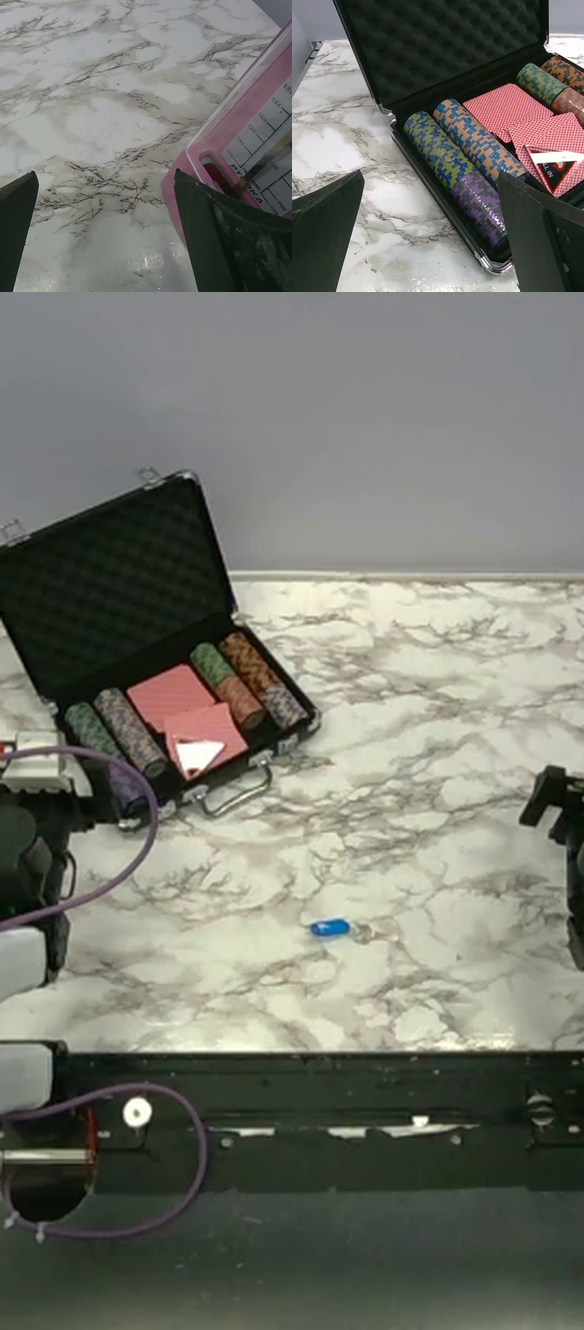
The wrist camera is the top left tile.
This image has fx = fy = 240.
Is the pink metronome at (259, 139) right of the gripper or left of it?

Right

